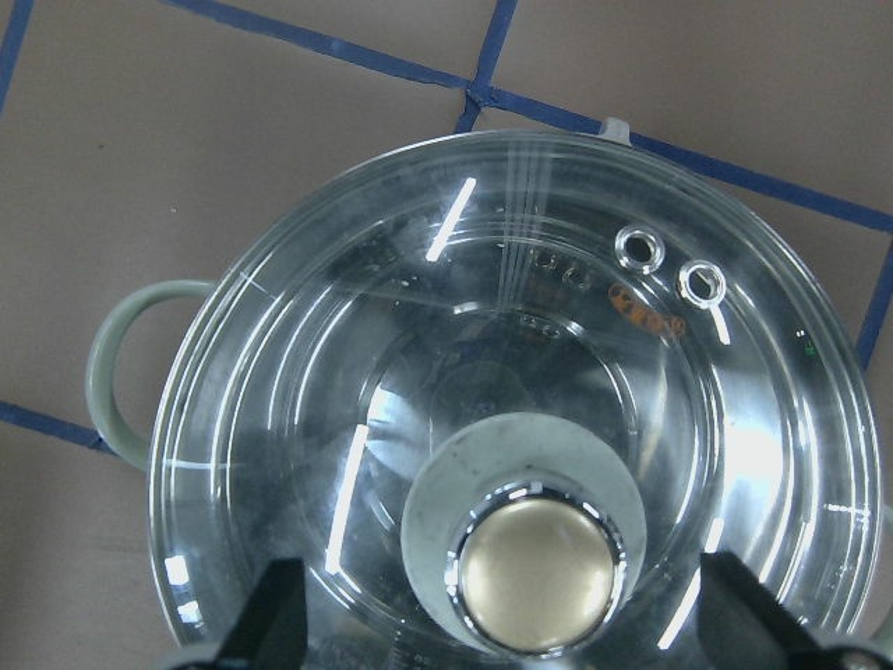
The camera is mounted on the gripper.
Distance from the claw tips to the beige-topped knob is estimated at 1.1 cm.
